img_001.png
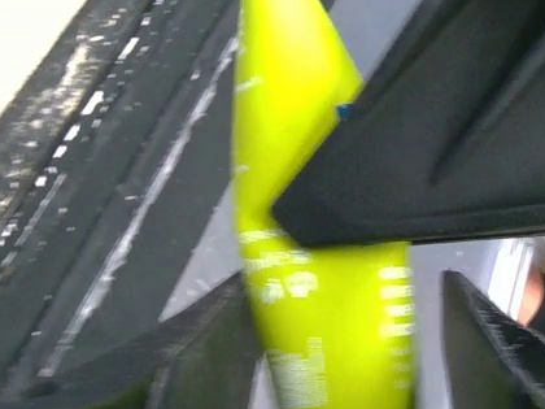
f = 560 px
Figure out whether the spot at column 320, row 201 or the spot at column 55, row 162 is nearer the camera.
spot at column 320, row 201
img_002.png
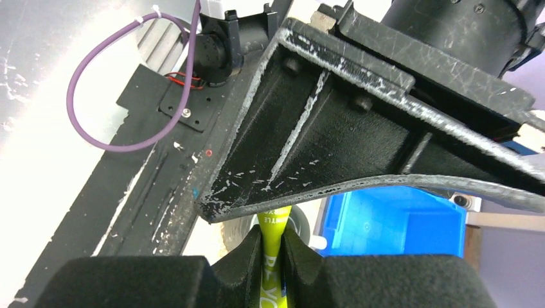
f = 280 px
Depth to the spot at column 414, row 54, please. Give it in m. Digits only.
0.095
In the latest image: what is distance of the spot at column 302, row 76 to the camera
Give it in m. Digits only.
0.103
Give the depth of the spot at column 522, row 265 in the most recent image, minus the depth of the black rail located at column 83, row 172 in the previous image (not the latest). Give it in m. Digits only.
0.252
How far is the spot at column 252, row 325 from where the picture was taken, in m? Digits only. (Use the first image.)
0.135
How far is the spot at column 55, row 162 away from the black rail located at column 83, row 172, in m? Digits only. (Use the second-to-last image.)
0.016
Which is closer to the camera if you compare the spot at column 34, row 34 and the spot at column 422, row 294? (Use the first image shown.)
spot at column 34, row 34
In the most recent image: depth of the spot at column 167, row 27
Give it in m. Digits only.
0.405
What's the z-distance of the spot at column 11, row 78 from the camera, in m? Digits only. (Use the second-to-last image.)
0.350
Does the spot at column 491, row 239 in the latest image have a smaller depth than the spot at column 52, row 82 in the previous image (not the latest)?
no
